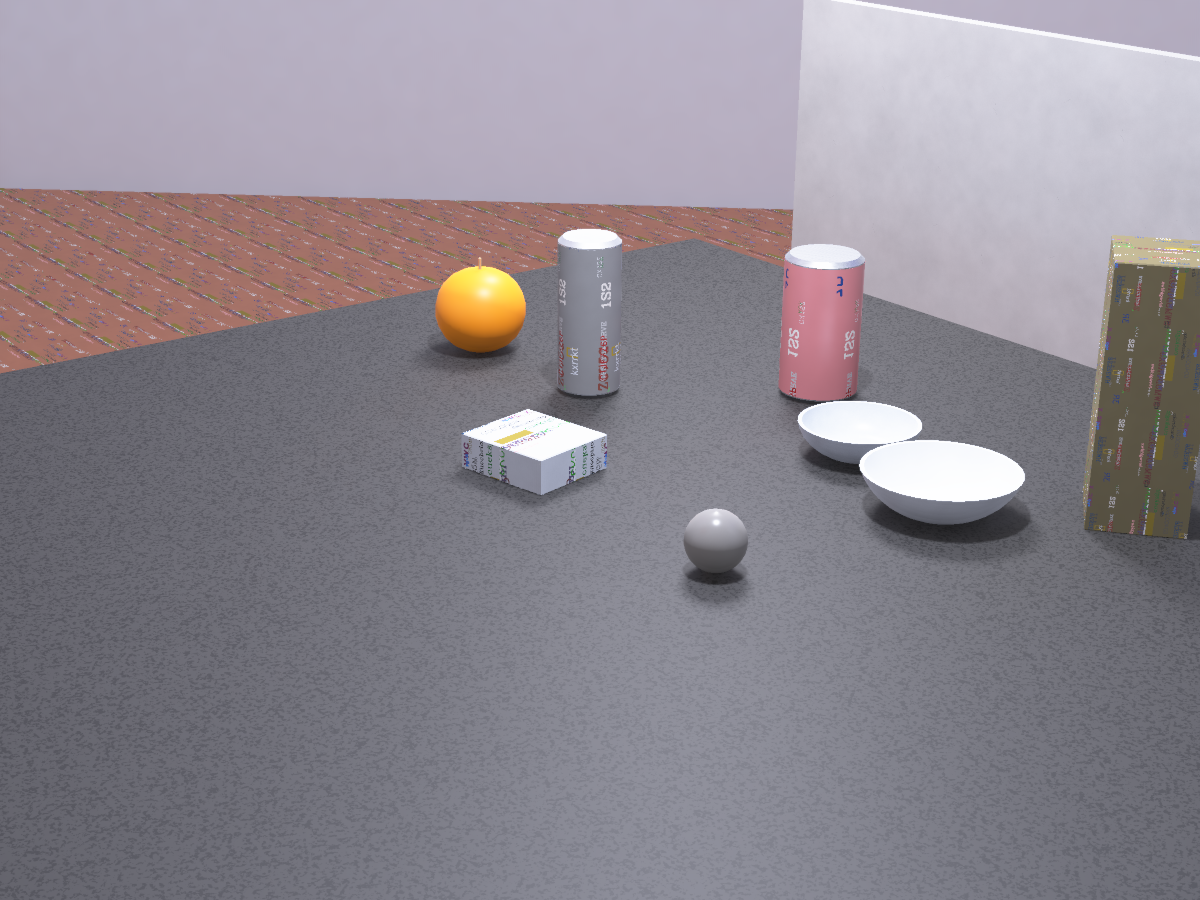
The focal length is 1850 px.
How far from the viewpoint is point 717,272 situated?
6.288 feet

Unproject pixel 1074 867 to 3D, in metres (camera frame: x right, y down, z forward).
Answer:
(0.235, 0.207, 0.920)

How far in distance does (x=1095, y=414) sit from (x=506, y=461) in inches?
16.69

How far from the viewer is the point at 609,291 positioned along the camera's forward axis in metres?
1.521

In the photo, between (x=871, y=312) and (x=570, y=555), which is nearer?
(x=570, y=555)

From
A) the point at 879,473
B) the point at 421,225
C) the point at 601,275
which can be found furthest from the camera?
the point at 421,225

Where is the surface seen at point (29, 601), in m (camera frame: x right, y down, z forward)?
(-0.364, 0.097, 1.185)

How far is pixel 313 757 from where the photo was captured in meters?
1.010

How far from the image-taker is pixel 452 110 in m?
5.067

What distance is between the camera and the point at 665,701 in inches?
42.22

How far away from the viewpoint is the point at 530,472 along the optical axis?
4.450ft

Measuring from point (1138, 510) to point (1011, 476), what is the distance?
0.304 feet

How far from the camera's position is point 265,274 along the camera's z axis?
444.6 cm

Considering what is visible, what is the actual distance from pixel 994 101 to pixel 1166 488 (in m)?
0.697

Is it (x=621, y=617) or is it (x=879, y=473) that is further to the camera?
(x=879, y=473)

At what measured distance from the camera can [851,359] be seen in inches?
60.56

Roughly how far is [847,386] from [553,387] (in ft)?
0.814
